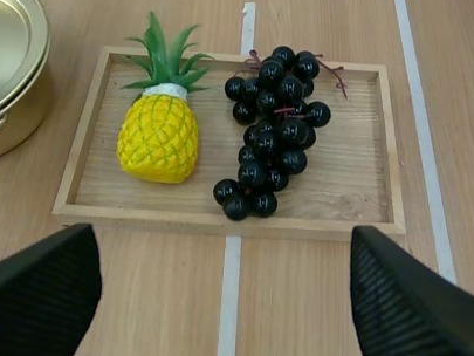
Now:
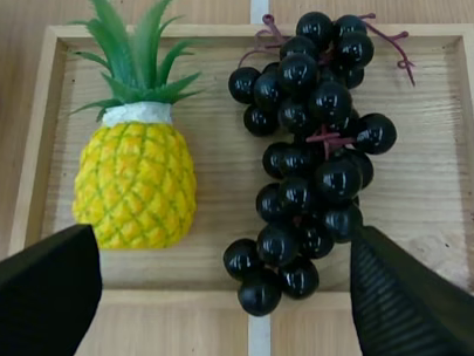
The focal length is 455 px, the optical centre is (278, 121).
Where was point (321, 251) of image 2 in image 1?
[280, 185]
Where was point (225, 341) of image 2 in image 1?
[207, 259]
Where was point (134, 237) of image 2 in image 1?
[159, 158]
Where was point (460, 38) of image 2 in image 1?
[377, 73]
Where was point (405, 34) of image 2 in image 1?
[341, 67]
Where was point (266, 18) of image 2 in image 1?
[251, 52]
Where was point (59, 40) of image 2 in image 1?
[110, 55]
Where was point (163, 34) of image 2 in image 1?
[182, 56]
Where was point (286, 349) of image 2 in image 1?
[251, 266]
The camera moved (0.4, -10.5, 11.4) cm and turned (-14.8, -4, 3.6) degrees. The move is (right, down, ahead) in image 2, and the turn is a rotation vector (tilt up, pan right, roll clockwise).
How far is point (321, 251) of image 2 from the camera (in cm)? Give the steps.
Same point in image 1: (280, 185)
Lens distortion: small
Without the rotation = (280, 185) rotated by (14.8, 4, -3.6) degrees = (312, 66)
Shift in y = 66 - 251 = -185 px
Pixels from centre = 66 - 121 = -55 px
Depth = (focal length × move down - pixels from centre × move ahead) / shift = (455 × (-10.5) - (-55) × 11.4) / (-185) = (-4777.5 - (-627)) / (-185) = -4150.5 / (-185) = 22.4 cm
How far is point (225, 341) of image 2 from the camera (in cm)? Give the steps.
Same point in image 1: (207, 259)
Lens distortion: small
Without the rotation = (207, 259) rotated by (14.8, 4, -3.6) degrees = (246, 140)
Shift in y = 140 - 341 = -201 px
Pixels from centre = 140 - 121 = 19 px
Depth = (focal length × move down - pixels from centre × move ahead) / shift = (455 × (-10.5) - 19 × 11.4) / (-201) = (-4777.5 - 216.6) / (-201) = -4994.1 / (-201) = 24.8 cm
